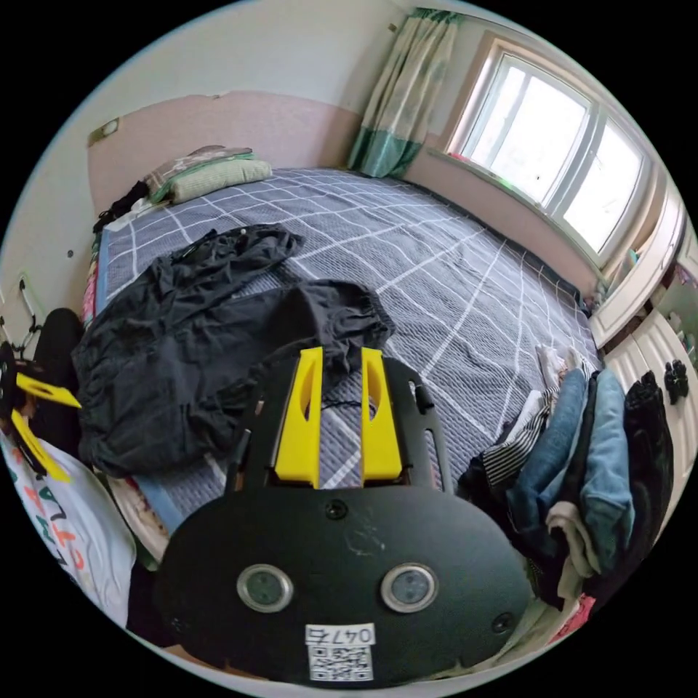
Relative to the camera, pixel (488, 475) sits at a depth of 202 mm.
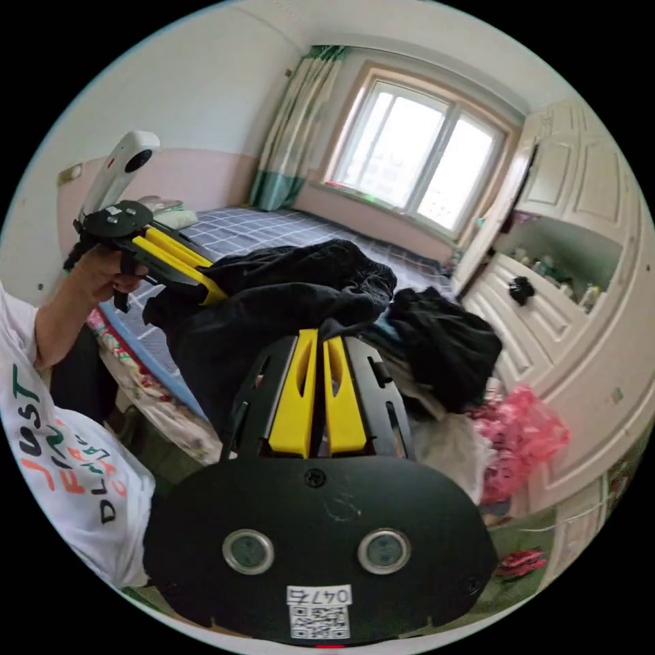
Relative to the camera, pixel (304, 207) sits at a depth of 1803 mm.
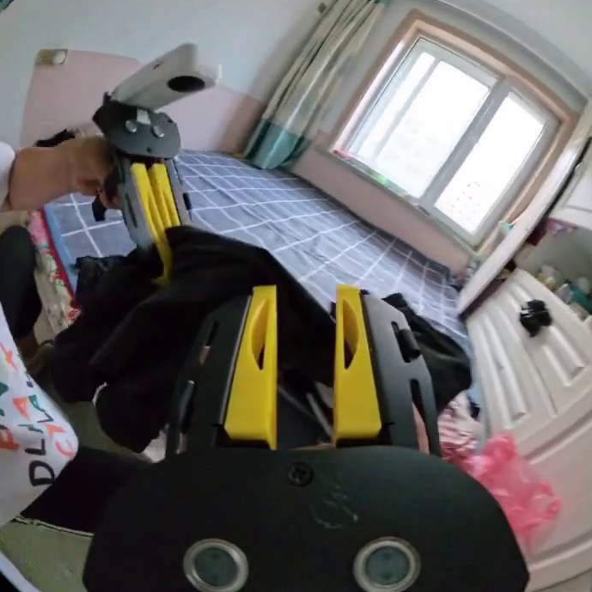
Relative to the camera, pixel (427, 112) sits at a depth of 1554 mm.
